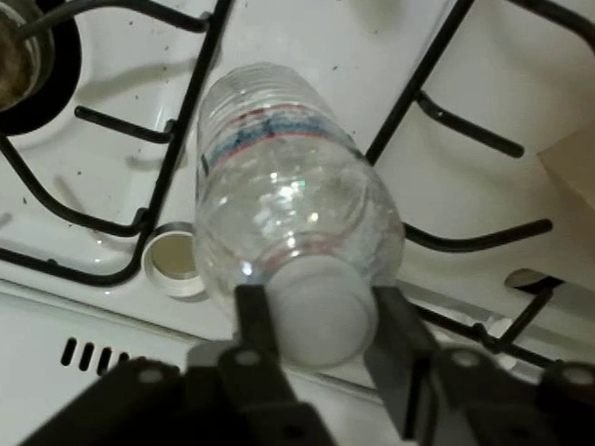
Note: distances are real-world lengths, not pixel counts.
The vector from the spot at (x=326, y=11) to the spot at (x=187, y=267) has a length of 16 cm.
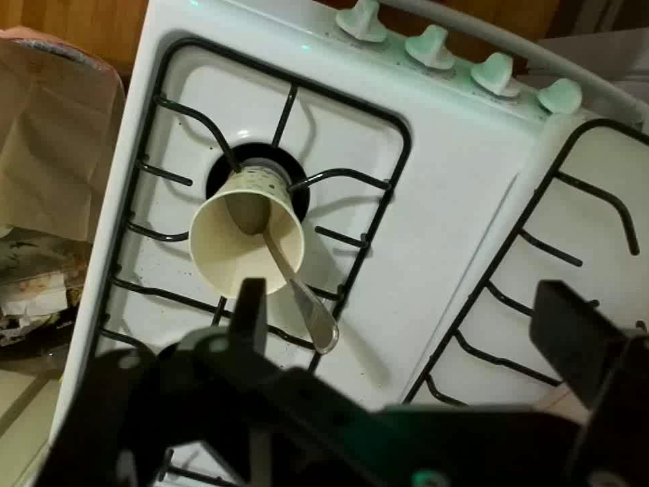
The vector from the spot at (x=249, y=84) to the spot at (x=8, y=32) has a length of 63 cm.
